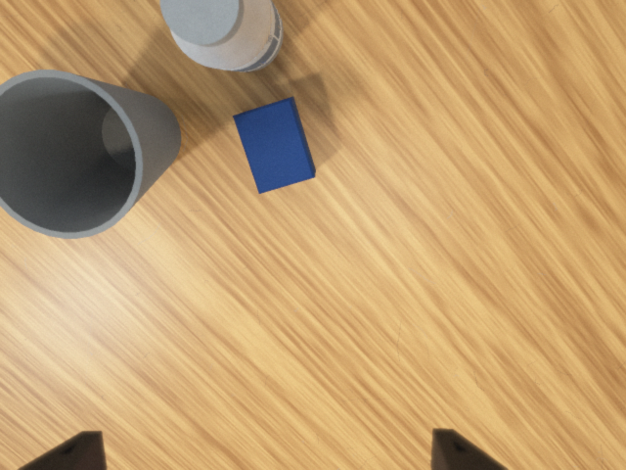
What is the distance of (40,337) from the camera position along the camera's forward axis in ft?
1.20

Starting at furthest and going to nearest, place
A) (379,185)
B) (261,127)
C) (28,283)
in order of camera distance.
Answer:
1. (28,283)
2. (379,185)
3. (261,127)

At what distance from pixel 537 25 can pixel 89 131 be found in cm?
27.2

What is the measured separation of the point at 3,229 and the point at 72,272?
0.173 feet

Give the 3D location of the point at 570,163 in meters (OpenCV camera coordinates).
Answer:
(0.162, -0.045, 0.321)

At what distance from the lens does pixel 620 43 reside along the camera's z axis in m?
0.30

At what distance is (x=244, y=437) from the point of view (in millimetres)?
385

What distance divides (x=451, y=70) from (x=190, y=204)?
0.18 m

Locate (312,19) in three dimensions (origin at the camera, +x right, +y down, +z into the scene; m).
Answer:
(0.000, -0.127, 0.300)

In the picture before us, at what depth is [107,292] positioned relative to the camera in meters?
0.35

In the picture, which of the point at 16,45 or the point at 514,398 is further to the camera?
the point at 514,398

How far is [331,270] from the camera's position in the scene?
345 mm

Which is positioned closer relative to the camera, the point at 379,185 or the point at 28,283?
the point at 379,185

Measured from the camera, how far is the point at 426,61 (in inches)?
12.03

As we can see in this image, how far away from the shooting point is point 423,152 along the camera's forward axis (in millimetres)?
321

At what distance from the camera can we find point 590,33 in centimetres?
29.9

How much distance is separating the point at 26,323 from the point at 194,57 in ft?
0.81
